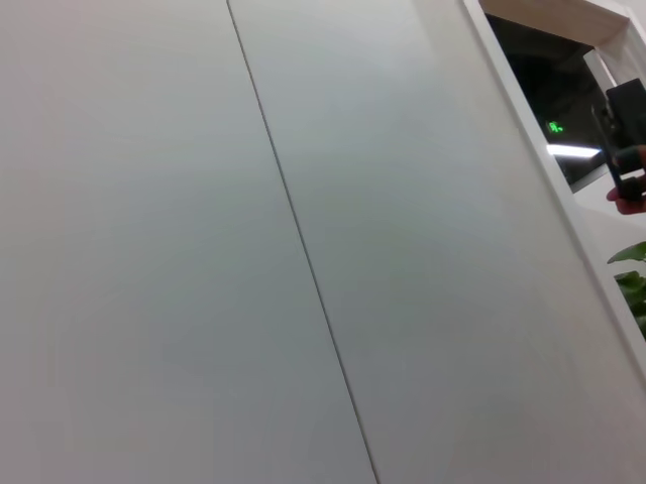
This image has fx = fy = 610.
Input: The surface at (x=462, y=153) — depth (centimeters)?
Output: Maybe 110.3 cm.
Input: Range to the surface at (x=265, y=84) (centimeters)?
Output: It's roughly 86.6 cm from the lens.
Input: If I'm looking through this camera, how far away is the surface at (x=163, y=129) (centimeters)?
Output: Around 72.6 cm.
Input: How much further away from here is the surface at (x=292, y=137) than the surface at (x=304, y=405) (centimeters)?
Output: About 16.8 cm further away.
